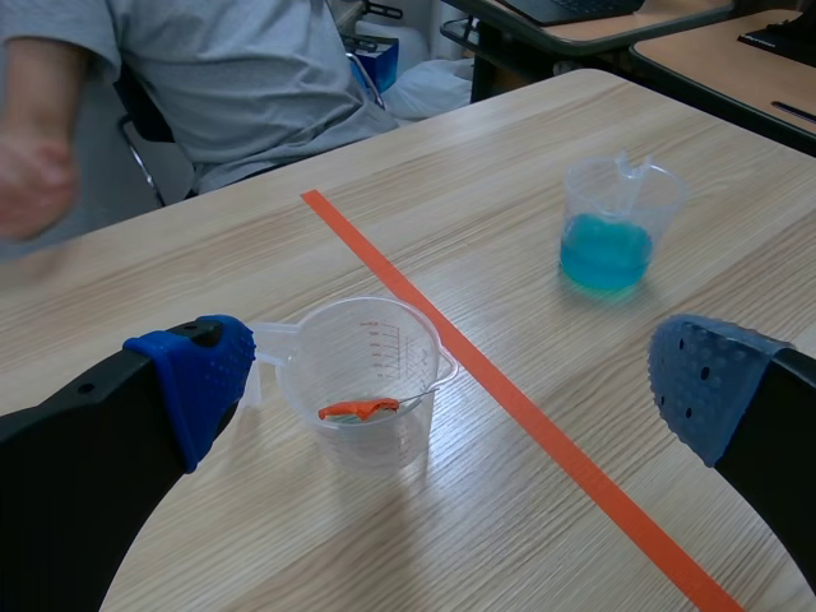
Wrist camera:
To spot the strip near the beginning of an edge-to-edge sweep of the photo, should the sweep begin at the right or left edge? right
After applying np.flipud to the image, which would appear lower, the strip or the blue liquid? the blue liquid
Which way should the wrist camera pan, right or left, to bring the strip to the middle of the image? right
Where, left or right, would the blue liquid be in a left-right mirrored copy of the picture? left
